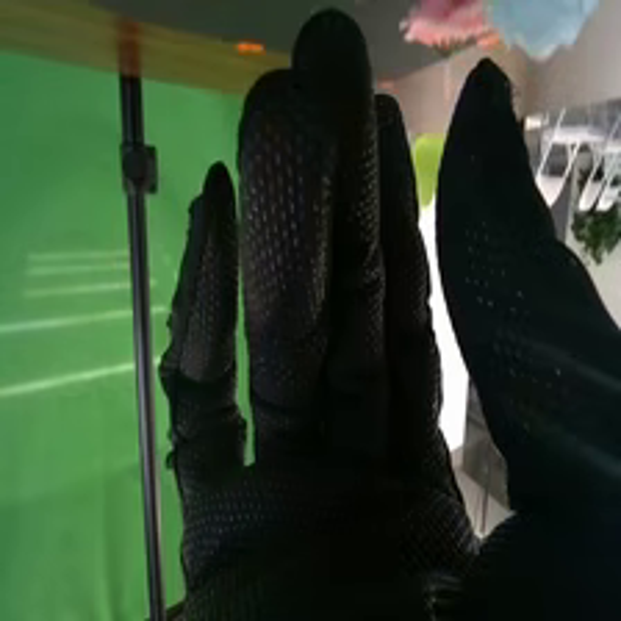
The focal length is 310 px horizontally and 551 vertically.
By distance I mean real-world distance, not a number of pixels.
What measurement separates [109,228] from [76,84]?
0.840ft

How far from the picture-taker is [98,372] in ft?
3.541

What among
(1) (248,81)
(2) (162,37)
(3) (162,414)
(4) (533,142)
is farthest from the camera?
(4) (533,142)

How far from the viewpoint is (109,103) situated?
0.996 meters

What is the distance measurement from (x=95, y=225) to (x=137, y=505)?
61.7cm

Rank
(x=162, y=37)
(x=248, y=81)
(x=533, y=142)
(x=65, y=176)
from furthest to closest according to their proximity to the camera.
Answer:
(x=533, y=142), (x=65, y=176), (x=248, y=81), (x=162, y=37)

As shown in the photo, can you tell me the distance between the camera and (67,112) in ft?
3.111

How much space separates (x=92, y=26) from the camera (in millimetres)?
244

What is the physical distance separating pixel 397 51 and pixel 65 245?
3.689 feet

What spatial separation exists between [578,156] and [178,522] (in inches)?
131.17

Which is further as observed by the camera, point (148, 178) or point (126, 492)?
point (126, 492)

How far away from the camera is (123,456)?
1162 mm

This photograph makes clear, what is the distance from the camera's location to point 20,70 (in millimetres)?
887

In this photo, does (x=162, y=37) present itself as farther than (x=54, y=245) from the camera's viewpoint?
No

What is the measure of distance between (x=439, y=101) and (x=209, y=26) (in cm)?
26.7

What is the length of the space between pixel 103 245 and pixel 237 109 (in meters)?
0.534

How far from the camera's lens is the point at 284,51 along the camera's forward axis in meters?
0.276

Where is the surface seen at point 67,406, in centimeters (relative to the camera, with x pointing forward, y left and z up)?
(104.8, 83.0, -18.6)

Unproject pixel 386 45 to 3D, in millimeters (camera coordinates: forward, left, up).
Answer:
(257, -60, 122)

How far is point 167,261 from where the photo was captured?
44.28 inches

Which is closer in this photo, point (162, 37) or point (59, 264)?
point (162, 37)

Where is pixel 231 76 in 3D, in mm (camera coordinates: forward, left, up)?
(335, 88, 141)

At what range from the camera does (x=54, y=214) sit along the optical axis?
96.3cm
